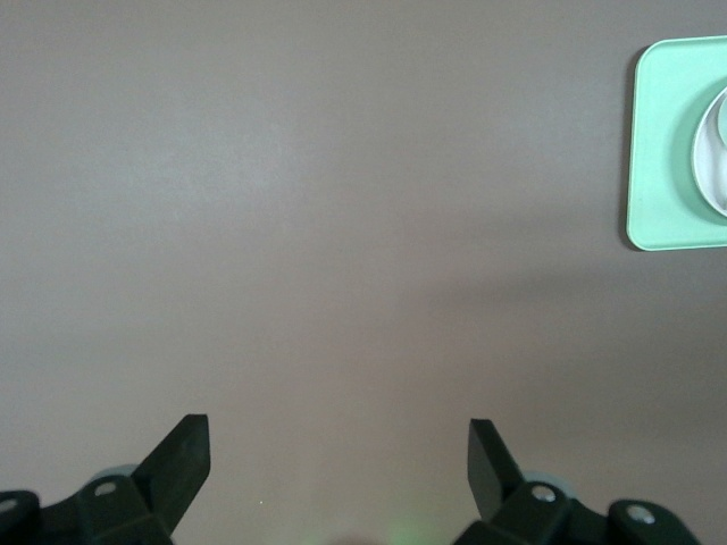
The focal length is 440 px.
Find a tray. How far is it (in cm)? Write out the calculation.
Location: (679, 73)
Edge pixels: (677, 40), (677, 248)
Size in pixels = 248 − 40 = 208 px
True size ≈ 26.6 cm
Distance from the camera = focal length × true size ÷ size in pixels = 440 × 26.6 ÷ 208 = 56.3 cm
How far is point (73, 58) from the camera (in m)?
0.561
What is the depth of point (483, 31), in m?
0.554
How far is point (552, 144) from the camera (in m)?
0.580
